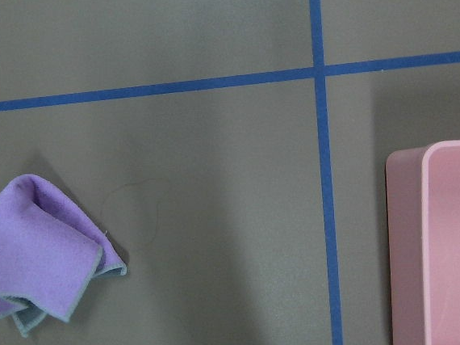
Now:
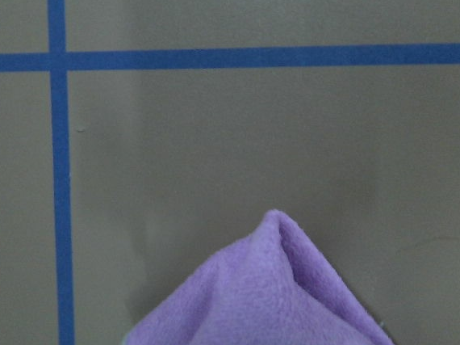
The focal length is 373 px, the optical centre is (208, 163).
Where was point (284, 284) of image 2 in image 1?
[13, 200]
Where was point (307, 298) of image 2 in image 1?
[35, 210]
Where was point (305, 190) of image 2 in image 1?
[61, 166]
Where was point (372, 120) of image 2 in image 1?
[87, 128]
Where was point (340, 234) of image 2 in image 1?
[80, 187]
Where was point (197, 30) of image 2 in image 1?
[2, 92]
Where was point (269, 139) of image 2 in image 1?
[42, 142]
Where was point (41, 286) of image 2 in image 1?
out of view
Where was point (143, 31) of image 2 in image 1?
out of view
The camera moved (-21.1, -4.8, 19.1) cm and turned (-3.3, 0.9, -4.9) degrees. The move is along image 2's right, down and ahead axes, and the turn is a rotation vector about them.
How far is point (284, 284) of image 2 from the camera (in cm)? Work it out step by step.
Match in image 1: (13, 200)
Lens distortion: small
Without the rotation = (13, 200) rotated by (3.3, -0.9, 4.9) degrees = (4, 162)
Shift in x = 4 - 284 = -280 px
Pixels from centre = 4 - 208 = -204 px
Depth = (focal length · move right - pixels from centre · move ahead) / shift = (373 · (-21.1) - (-204) · 19.1) / (-280) = (-7870.3 - (-3896.4)) / (-280) = -3973.9 / (-280) = 14.2 cm
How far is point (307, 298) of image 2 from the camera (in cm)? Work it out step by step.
Match in image 1: (35, 210)
Lens distortion: small
Without the rotation = (35, 210) rotated by (3.3, -0.9, 4.9) degrees = (26, 173)
Shift in x = 26 - 307 = -281 px
Pixels from centre = 26 - 208 = -182 px
Depth = (focal length · move right - pixels from centre · move ahead) / shift = (373 · (-21.1) - (-182) · 19.1) / (-281) = (-7870.3 - (-3476.2)) / (-281) = -4394.1 / (-281) = 15.6 cm
